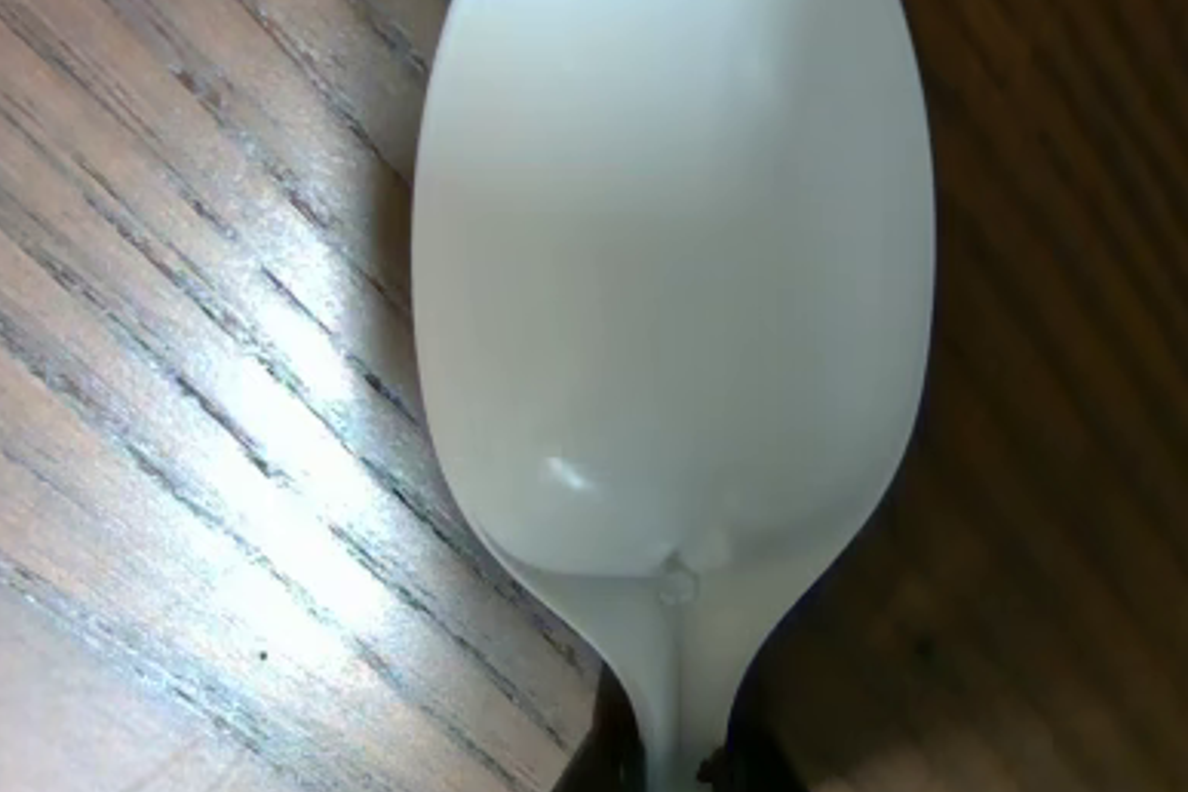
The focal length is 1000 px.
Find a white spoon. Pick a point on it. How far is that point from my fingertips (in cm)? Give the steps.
Where the fingertips would meet: at (658, 775), depth ≈ 9.5 cm
White spoon: at (676, 176), depth ≈ 6.9 cm
Ahead = object depth - fingertip depth = 6.9 - 9.5 = -2.6 cm
Right of the fingertips ≈ 0.2 cm
Down from the fingertips ≈ -5.1 cm
Straight-line distance = √(ahead² + right² + down²) = √((-2.6)² + 0.2² + (-5.1)²) = 5.7 cm
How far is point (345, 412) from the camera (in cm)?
8.0
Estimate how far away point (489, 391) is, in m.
0.077
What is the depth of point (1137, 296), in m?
0.077
